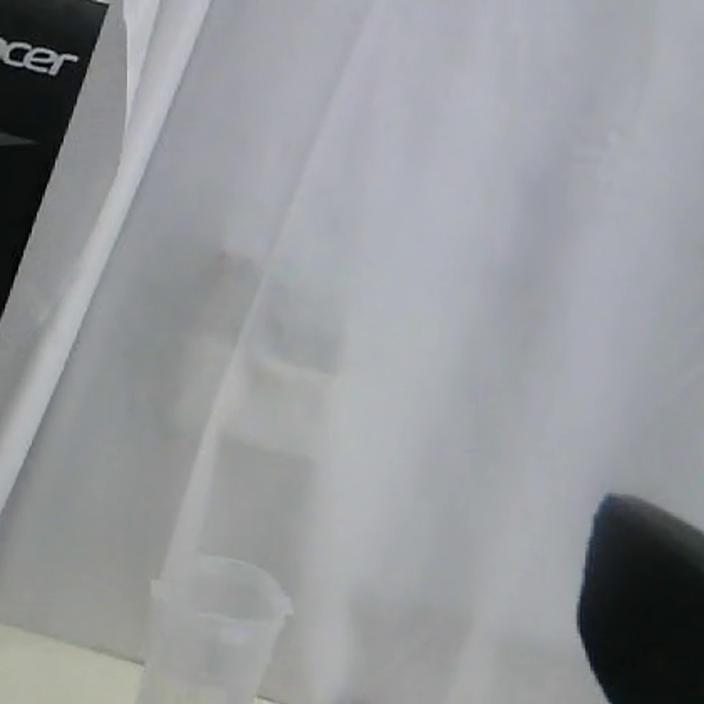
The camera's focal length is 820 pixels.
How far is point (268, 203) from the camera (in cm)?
61.1
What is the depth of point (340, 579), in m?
0.68
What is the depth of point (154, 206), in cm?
61.8
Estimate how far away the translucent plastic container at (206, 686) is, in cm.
50.1
